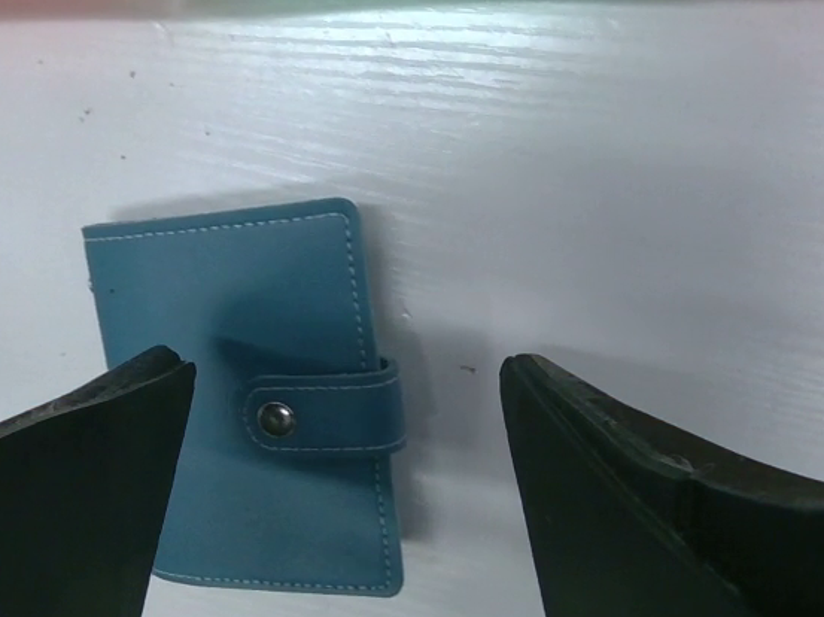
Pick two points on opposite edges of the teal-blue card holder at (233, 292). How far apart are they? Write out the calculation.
Actual size ≈ 10.4 cm
Edge pixels: (228, 211), (279, 591)
Size in pixels = √((279 − 228)² + (591 − 211)²) = 383 px
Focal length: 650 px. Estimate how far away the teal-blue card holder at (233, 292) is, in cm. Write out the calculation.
Distance from the camera = focal length × actual size / size in pixels = 650 × 10.4 / 383 = 17.7 cm
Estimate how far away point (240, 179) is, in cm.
17.2
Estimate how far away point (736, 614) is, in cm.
6.2
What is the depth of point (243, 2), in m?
0.16
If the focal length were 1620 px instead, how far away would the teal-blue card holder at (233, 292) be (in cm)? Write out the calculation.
Distance from the camera = focal length × actual size / size in pixels = 1620 × 10.4 / 383 = 44.0 cm
